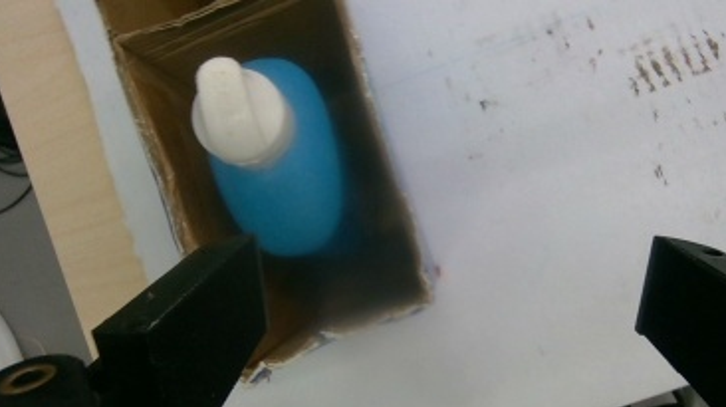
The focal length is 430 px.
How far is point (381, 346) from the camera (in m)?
0.334
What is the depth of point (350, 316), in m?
0.189
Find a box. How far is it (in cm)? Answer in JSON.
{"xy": [296, 34], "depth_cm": 21.3}
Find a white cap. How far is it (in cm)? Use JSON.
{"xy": [242, 120], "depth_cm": 14.1}
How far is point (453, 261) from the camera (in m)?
0.332
